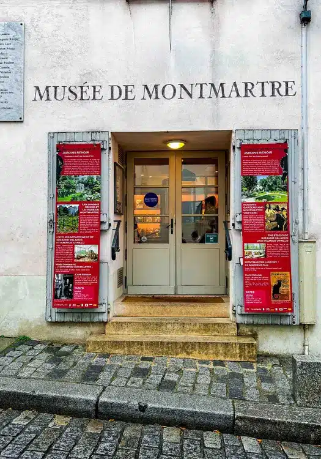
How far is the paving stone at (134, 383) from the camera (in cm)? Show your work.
Edges: (126, 383), (142, 385)
Actual span: about 17.4 cm
Span in the image = sqrt((142 - 126)^2 + (385 - 383)^2) = 16 px
Focal length: about 350 px
Depth = focal length * actual span / span in the image = 350 * 17.4 / 16 = 380.6 cm
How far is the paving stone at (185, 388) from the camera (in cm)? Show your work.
Edges: (177, 388), (192, 390)
Actual span: about 17.1 cm
Span in the image = sqrt((192 - 177)^2 + (390 - 388)^2) = 15 px
Depth = focal length * actual span / span in the image = 350 * 17.1 / 15 = 399.0 cm
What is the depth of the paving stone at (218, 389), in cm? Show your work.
Edges: (210, 390), (226, 390)
Actual span: about 17.3 cm
Span in the image = 226 - 210 = 16 px
Depth = focal length * actual span / span in the image = 350 * 17.3 / 16 = 378.4 cm
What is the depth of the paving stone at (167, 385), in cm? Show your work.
Edges: (158, 385), (176, 385)
Actual span: about 19.3 cm
Span in the image = 176 - 158 = 18 px
Depth = focal length * actual span / span in the image = 350 * 19.3 / 18 = 375.3 cm
